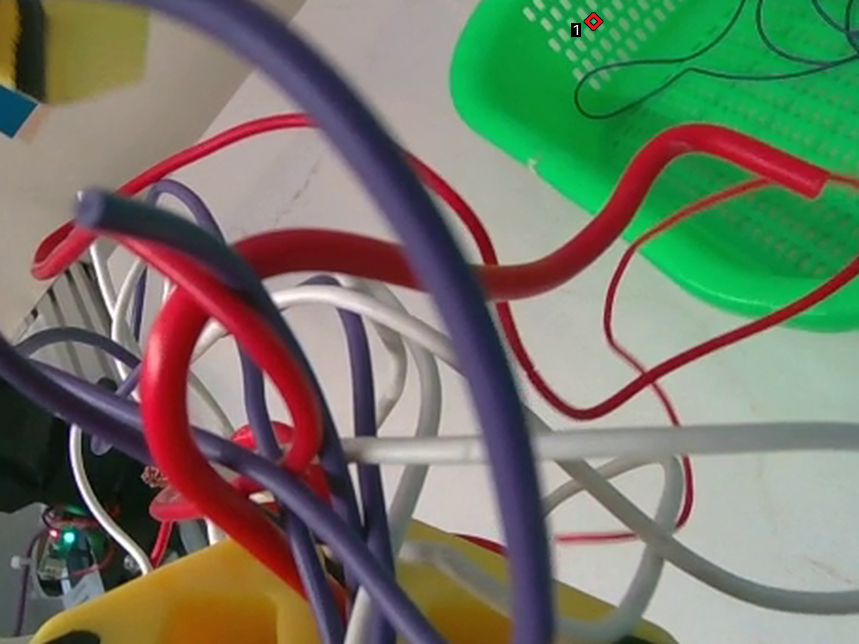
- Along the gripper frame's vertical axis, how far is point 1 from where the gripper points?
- 1.9 centimeters up
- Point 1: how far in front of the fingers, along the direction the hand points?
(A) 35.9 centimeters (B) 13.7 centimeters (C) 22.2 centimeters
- (A) 35.9 centimeters
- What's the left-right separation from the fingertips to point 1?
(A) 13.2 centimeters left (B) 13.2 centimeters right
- (B) 13.2 centimeters right
